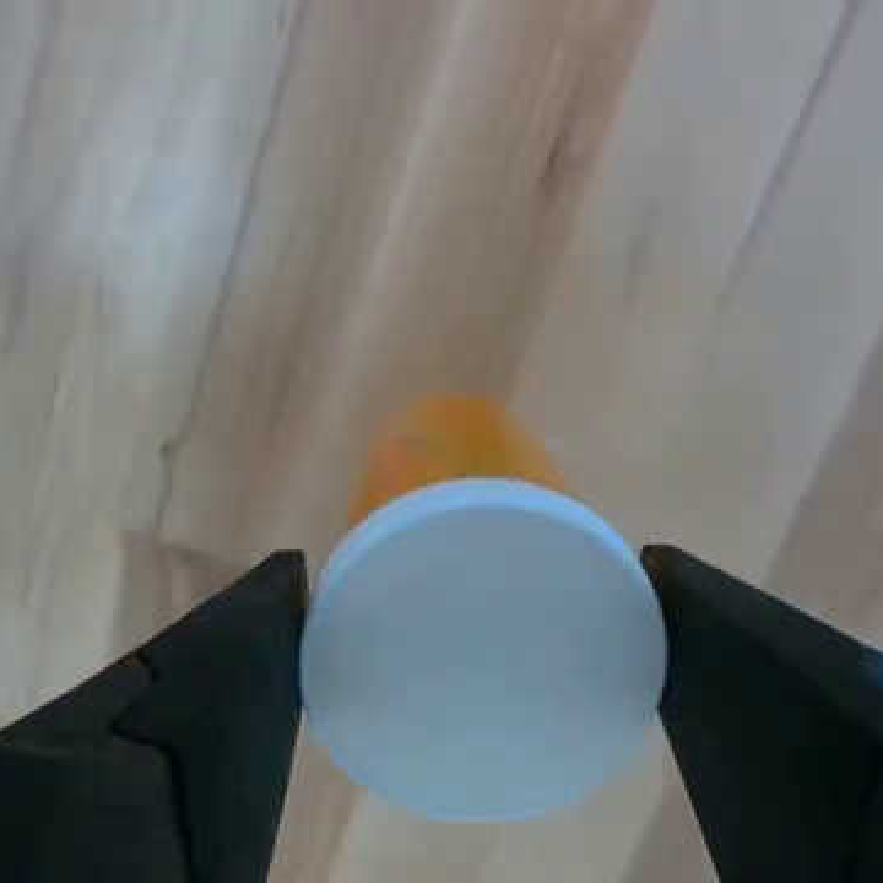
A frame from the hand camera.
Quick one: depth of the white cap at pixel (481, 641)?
It's 9.2 centimeters away.
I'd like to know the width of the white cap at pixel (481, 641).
Maybe 4.3 centimeters.
